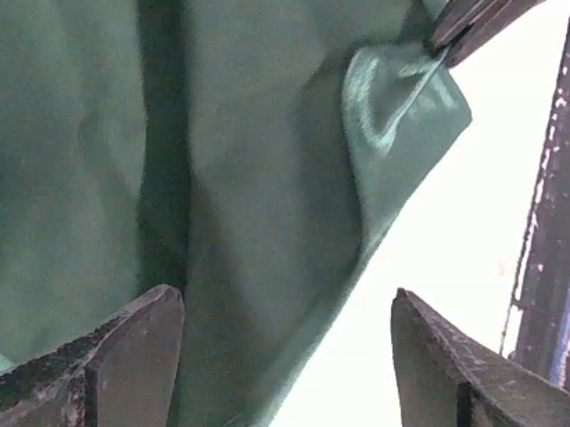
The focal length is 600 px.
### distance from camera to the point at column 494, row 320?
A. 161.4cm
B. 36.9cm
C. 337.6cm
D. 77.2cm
B.

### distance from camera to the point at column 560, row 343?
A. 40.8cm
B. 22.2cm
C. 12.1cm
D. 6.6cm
A.

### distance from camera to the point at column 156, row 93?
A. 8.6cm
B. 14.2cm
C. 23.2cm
C.

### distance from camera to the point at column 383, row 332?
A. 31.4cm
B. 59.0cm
A.

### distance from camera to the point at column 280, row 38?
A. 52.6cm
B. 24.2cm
B.

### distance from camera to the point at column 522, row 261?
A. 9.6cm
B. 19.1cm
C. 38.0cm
C.

